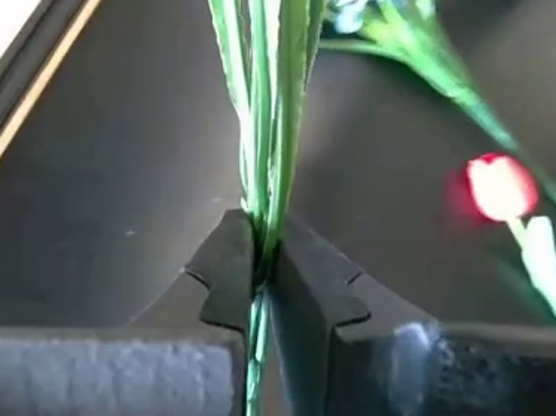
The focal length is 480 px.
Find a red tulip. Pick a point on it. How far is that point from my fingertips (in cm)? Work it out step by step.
Where the fingertips would meet: pixel (260, 237), depth ≈ 11.0 cm
Red tulip: pixel (504, 193), depth ≈ 33.5 cm
Ahead = object depth - fingertip depth = 33.5 - 11.0 = 22.5 cm
Right of the fingertips ≈ 19.2 cm
Down from the fingertips ≈ 1.0 cm
Total distance = sqrt(ahead^2 + right^2 + down^2) = sqrt(22.5^2 + 19.2^2 + 1.0^2) = 29.6 cm
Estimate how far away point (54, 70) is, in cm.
31.0
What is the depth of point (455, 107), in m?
0.378
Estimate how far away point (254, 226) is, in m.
0.094
